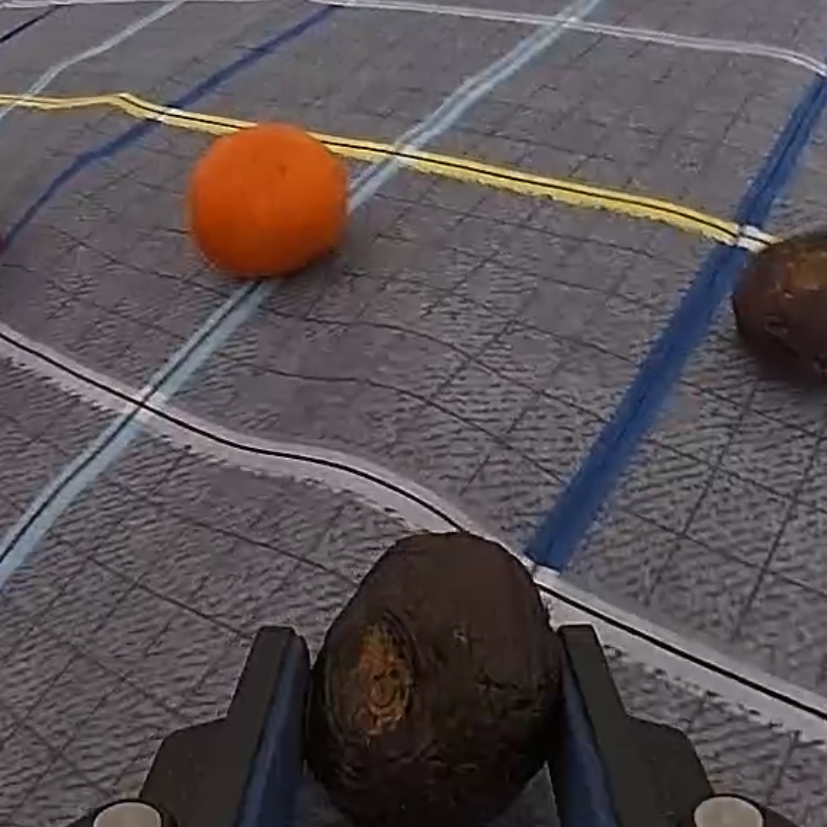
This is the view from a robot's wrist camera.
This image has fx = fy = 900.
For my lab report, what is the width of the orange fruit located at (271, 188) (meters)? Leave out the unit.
0.039
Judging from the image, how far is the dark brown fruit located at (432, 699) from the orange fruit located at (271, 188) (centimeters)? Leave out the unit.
14.2
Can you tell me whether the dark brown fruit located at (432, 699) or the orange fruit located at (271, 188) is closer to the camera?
dark brown fruit
